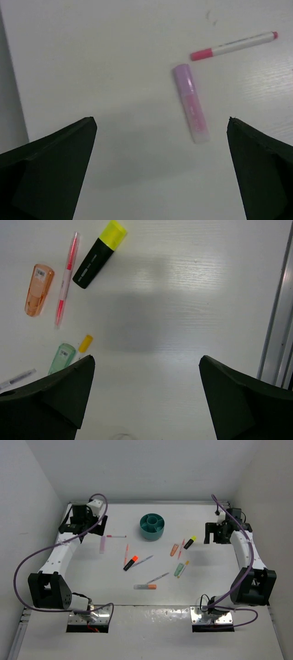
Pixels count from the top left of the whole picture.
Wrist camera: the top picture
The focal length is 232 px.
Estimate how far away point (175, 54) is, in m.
0.352
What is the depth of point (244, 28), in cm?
33.3
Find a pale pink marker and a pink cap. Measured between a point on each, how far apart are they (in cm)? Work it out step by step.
Pale pink marker: pixel (190, 102), depth ≈ 34.2 cm
Pink cap: pixel (202, 55), depth ≈ 34.0 cm
Offset in the image plane ≈ 7.2 cm
Depth offset = 34.2 − 34.0 = 0.2 cm
Distance = √(offset in the image plane² + depth offset²) = √(7.2² + 0.2²) = 7.2 cm
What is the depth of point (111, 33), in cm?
37.2
